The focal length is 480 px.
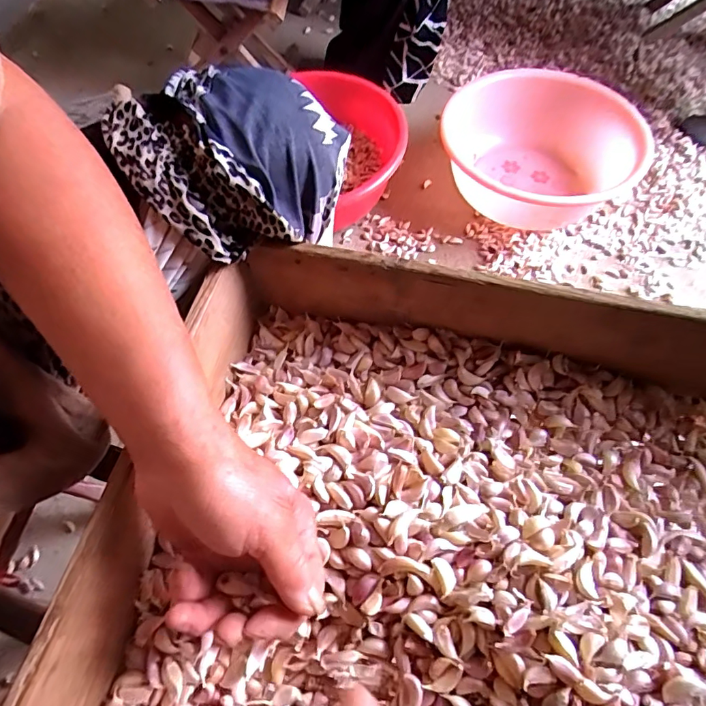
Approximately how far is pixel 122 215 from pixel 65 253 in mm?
44

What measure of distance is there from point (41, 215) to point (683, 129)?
118.7cm

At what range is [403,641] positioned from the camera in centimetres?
31.0

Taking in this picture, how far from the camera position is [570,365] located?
0.389 m

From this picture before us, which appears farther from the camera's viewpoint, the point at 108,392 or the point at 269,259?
the point at 269,259

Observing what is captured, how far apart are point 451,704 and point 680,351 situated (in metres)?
0.283

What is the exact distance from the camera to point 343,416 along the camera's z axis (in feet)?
1.221

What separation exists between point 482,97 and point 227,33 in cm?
55.8

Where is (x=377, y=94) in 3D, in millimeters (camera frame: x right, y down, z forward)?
(48, -498, 933)

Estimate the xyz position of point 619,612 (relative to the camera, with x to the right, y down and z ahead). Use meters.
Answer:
(0.163, 0.159, 0.297)

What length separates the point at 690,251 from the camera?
880mm

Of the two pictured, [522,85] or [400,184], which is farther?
[400,184]

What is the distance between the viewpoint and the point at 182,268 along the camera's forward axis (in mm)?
349

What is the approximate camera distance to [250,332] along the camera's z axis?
0.429m

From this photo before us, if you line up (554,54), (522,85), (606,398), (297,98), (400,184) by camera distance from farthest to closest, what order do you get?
(554,54) → (400,184) → (522,85) → (606,398) → (297,98)

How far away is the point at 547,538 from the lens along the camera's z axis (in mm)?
318

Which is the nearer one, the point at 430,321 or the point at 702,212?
the point at 430,321

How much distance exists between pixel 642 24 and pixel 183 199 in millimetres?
1366

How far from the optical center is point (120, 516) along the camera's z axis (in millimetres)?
284

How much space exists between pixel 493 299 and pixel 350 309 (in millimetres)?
119

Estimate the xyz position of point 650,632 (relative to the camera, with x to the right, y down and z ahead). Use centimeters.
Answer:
(18.3, 17.2, 29.8)

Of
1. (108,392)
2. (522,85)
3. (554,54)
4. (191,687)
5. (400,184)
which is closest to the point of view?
(108,392)

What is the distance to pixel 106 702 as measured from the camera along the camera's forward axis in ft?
0.988
